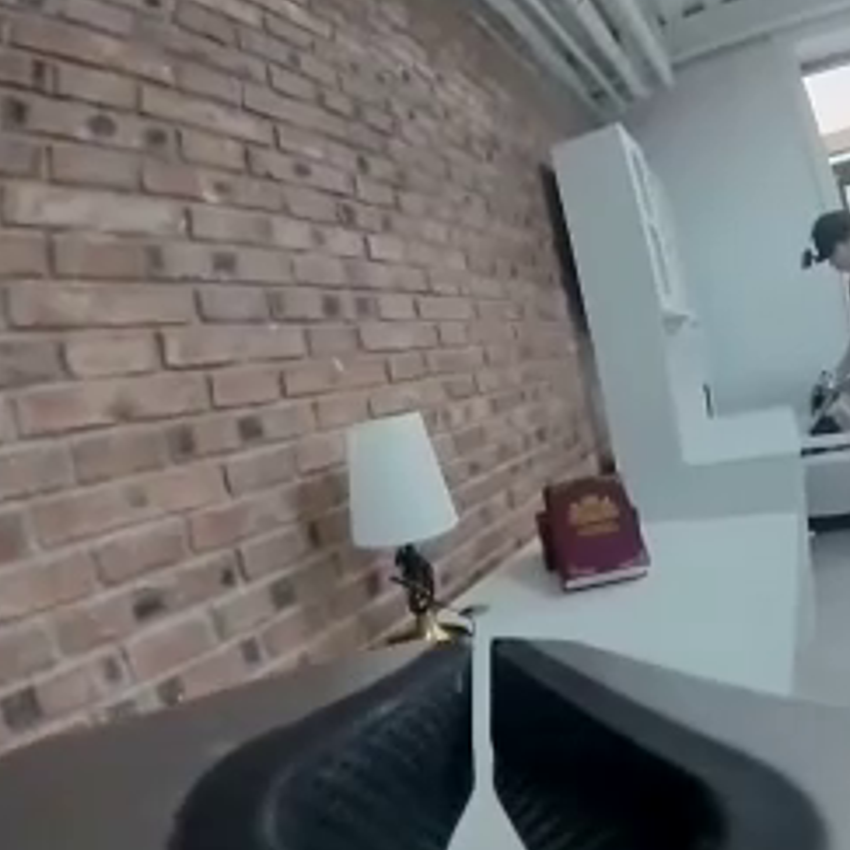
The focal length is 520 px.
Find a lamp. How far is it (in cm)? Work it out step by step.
Location: (400, 498)
Edges: (351, 531), (452, 526)
Size in pixels = √((452 − 351)² + (531 − 526)²) = 101 px
Physical size ≈ 14.2 cm
Distance from the camera = focal length × physical size / size in pixels = 520 × 14.2 / 101 = 73.1 cm
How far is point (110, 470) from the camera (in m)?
0.519
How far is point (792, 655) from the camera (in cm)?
55.4
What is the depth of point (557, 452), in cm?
151.3
